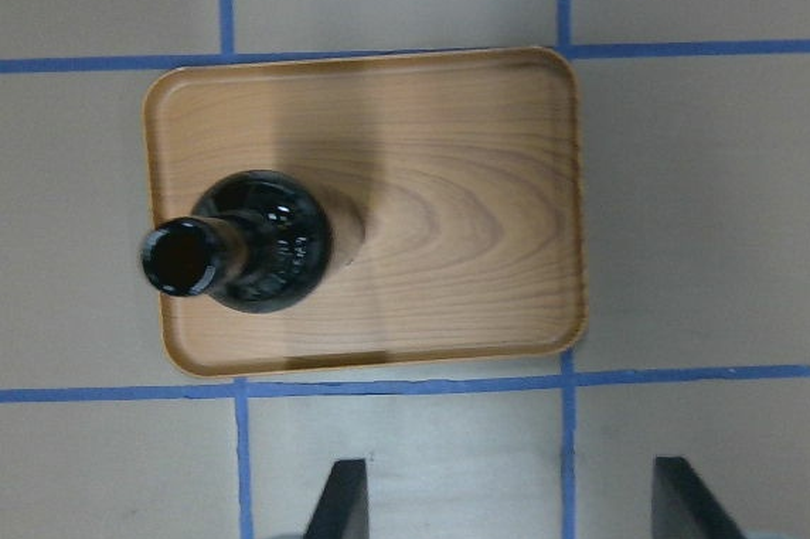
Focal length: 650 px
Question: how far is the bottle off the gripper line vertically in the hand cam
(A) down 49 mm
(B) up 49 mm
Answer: B

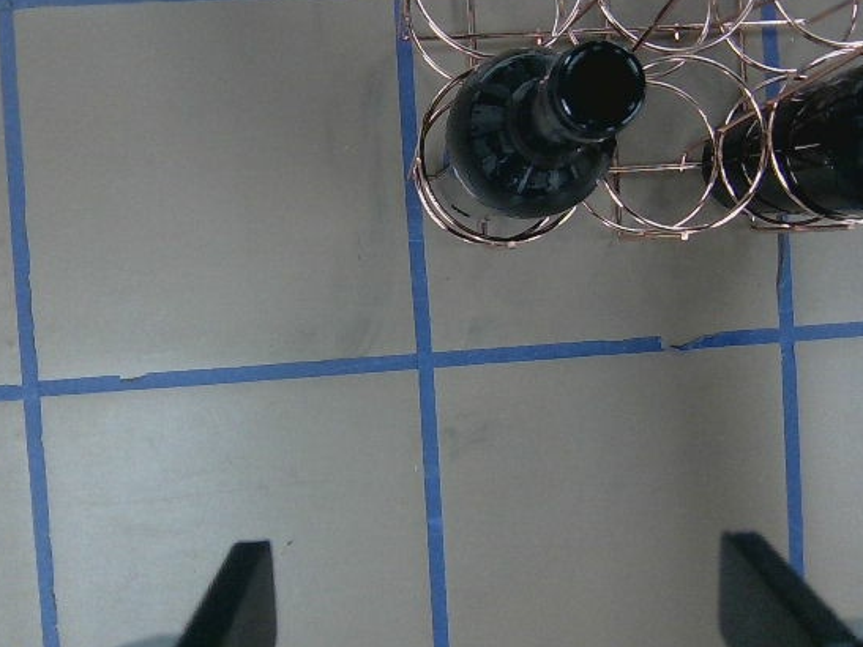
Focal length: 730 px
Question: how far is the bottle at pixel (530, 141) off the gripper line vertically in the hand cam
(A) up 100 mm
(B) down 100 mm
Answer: A

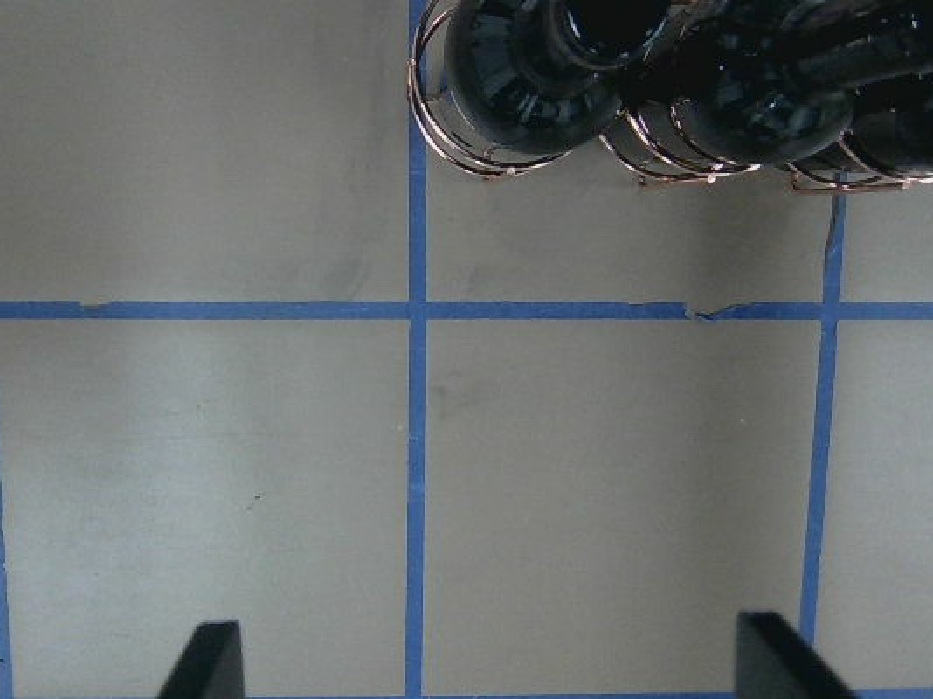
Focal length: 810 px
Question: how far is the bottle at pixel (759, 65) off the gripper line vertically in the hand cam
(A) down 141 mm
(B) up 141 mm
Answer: B

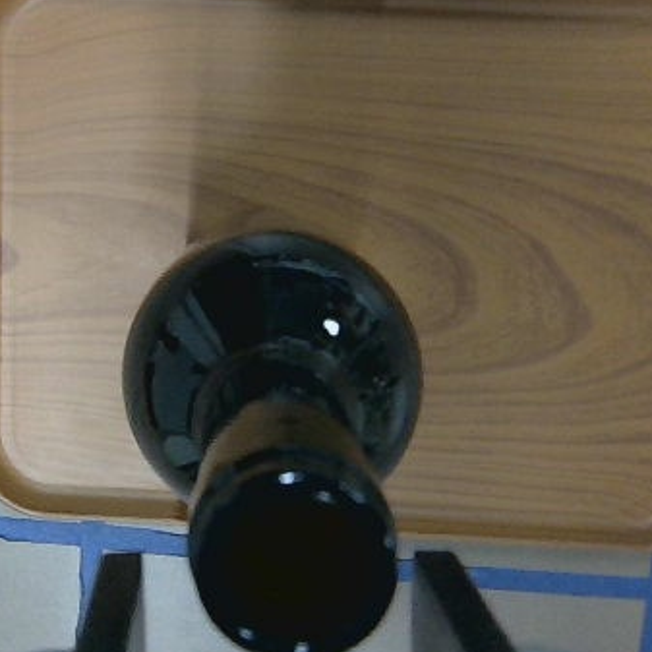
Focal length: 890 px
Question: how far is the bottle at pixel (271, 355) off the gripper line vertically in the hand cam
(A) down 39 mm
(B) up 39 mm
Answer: B

